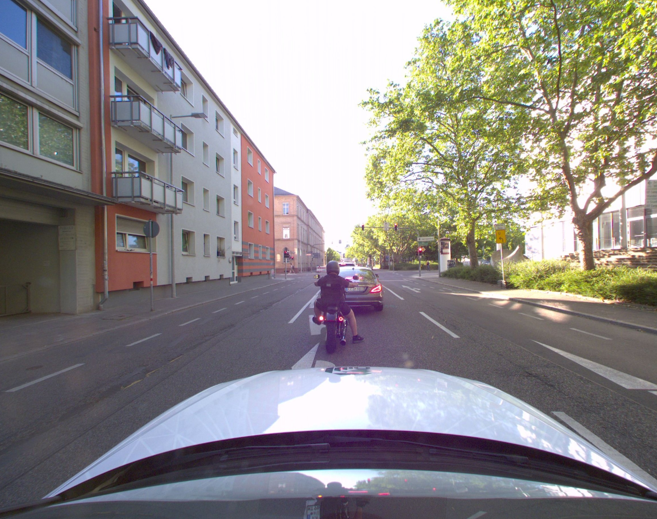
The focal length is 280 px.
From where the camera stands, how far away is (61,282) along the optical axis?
940 centimetres

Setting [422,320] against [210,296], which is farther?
[210,296]

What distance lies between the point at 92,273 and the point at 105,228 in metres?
1.55

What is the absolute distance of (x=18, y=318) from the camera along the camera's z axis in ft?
28.0

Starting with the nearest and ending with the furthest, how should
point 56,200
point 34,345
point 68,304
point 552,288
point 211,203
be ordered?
point 34,345, point 56,200, point 68,304, point 552,288, point 211,203

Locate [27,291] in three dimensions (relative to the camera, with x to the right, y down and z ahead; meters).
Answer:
(-9.88, 1.05, 9.69)

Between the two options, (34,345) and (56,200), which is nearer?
(34,345)

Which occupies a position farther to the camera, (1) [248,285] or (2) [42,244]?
(1) [248,285]

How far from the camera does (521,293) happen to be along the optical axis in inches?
466

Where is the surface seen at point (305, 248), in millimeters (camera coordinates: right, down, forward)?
(-4631, -2208, 58314)

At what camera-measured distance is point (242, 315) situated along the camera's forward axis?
888 cm

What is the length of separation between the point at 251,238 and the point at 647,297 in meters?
23.7

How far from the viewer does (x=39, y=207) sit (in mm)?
8862

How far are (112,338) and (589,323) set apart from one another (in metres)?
11.6

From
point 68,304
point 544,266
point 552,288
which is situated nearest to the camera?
point 68,304

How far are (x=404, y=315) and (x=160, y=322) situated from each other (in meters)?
7.10

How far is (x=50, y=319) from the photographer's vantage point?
8568mm

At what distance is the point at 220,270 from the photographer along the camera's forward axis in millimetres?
18735

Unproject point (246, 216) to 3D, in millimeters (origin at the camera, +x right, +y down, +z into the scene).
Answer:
(-6833, -3591, 23802)

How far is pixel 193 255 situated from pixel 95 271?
231 inches

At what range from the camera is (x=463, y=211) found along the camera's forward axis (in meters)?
20.2

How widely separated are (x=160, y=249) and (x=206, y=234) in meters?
4.47

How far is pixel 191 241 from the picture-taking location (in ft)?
52.1
